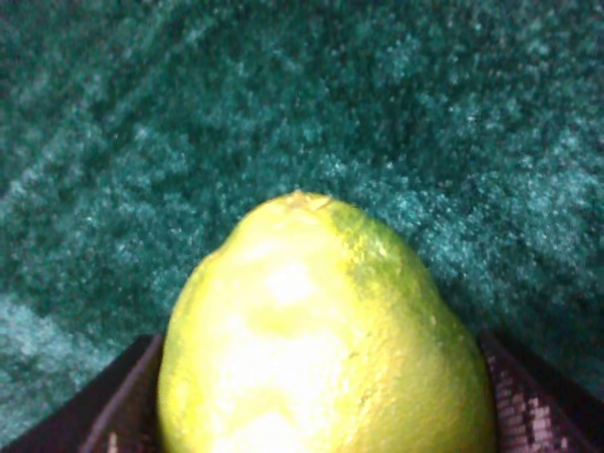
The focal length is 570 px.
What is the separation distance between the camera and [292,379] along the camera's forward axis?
0.268ft

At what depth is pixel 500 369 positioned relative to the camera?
0.097 meters

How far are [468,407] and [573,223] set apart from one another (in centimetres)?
6.1

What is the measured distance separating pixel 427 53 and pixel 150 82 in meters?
0.058

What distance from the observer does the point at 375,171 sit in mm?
127

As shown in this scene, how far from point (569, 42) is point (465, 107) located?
0.077 feet

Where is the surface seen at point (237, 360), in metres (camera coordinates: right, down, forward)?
(-0.010, 0.019, 0.085)

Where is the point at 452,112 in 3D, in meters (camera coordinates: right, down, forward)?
(0.032, -0.024, 0.123)

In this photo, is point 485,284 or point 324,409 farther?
point 485,284

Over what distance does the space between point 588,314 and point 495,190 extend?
3.9 centimetres

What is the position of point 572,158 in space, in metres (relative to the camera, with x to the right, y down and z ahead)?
(0.058, -0.015, 0.126)

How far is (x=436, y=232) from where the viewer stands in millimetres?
132

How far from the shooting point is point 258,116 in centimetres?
12.4

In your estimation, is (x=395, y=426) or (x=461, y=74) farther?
(x=461, y=74)

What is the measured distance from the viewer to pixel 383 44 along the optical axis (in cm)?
11.8

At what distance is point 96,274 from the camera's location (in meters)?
0.138

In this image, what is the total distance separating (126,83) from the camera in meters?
0.122

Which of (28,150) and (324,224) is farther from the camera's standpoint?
(28,150)

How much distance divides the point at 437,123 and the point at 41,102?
85 millimetres

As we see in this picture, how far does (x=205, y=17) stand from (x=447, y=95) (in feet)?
0.172

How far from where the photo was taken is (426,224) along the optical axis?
5.18 inches
